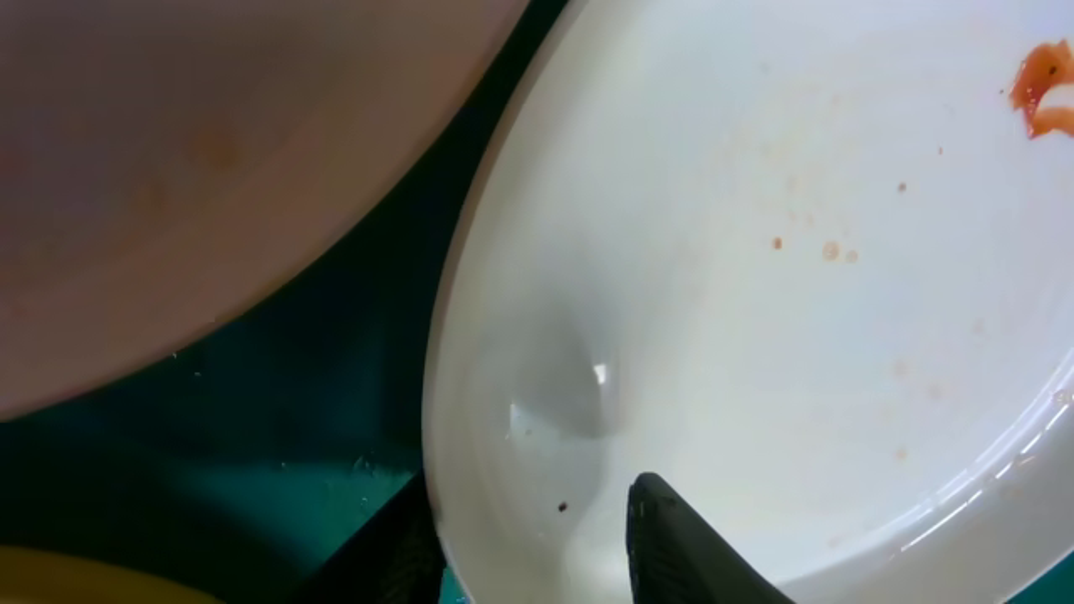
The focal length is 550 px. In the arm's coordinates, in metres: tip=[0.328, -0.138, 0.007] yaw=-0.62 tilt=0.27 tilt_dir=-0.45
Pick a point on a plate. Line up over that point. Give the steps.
Plate: pixel (755, 307)
Spot straight below the gripper: (525, 468)
Gap right in the picture ≈ 0.051 m
Gap up in the picture ≈ 0.024 m
Picture right, in the arm's axes = (cos(yaw), sin(yaw)) = (cos(-0.62), sin(-0.62)) = (0.814, -0.581)
Picture up, in the arm's axes = (-sin(yaw), cos(yaw)) = (0.581, 0.814)
Move = gap right * picture right + gap up * picture up = 0.051 * (0.814, -0.581) + 0.024 * (0.581, 0.814) = (0.055, -0.010) m
Target = tip + move = (0.328, -0.138) + (0.055, -0.010) = (0.383, -0.148) m
Distance to move = sqrt(0.055^2 + (-0.010)^2) = 0.056 m
Lined up already (within 0.02 m)? 0.056 >= 0.02, so no
